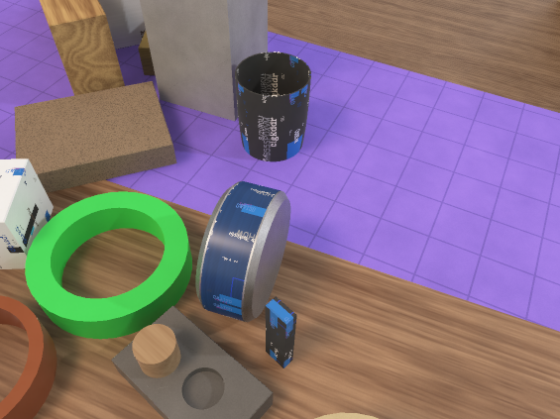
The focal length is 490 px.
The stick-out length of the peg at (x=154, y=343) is 2.0 cm.
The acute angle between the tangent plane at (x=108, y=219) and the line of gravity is 0 degrees.
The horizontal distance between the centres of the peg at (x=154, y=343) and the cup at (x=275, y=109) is 22.7 cm.
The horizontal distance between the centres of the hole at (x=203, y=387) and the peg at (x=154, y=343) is 3.2 cm.
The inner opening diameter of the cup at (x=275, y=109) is 5.9 cm.
